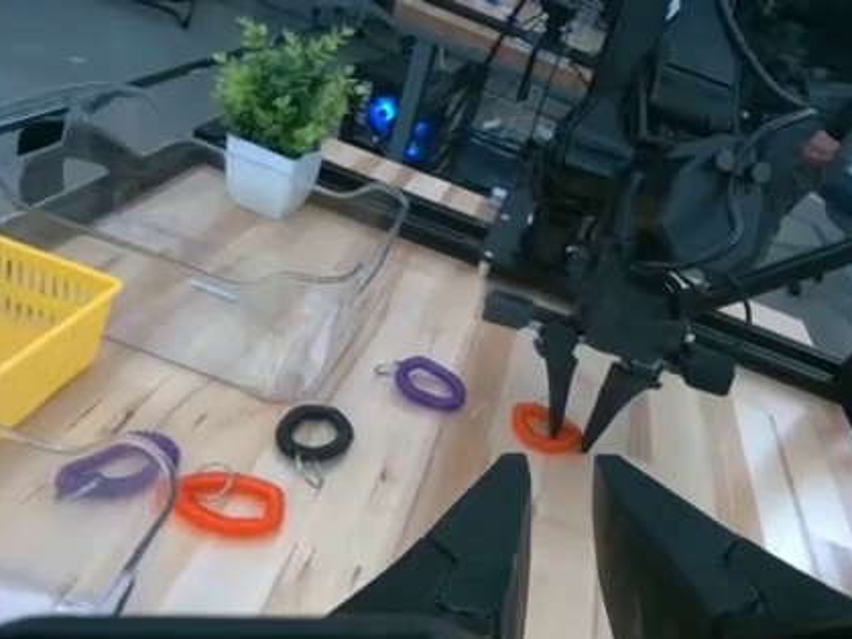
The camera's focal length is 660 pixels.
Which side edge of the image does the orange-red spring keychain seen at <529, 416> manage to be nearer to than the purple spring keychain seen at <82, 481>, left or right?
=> Right.
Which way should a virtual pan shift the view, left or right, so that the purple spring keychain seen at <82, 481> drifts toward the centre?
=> Left.
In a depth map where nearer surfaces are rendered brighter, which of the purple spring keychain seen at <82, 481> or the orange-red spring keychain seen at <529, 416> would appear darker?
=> The orange-red spring keychain.
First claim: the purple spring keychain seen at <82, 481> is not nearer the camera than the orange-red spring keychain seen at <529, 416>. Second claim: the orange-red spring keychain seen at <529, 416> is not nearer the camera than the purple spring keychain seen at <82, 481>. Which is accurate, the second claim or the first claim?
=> The second claim.
